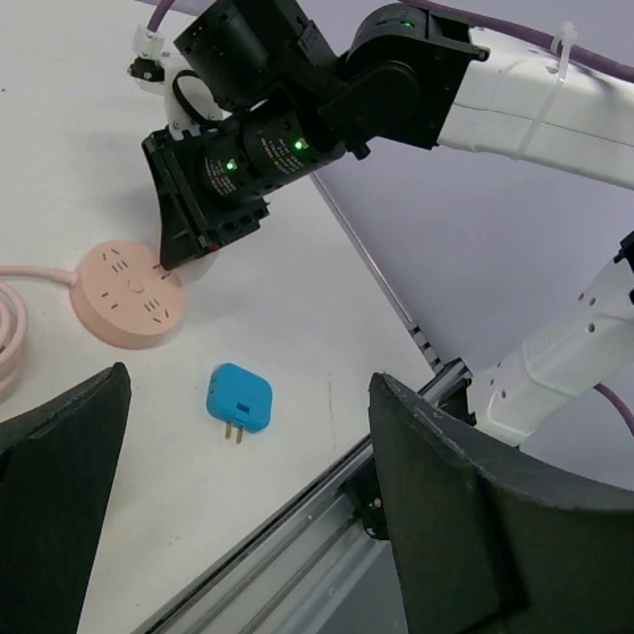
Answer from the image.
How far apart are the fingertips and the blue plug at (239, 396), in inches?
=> The Euclidean distance from the gripper fingertips to the blue plug at (239, 396) is 14.0 inches.
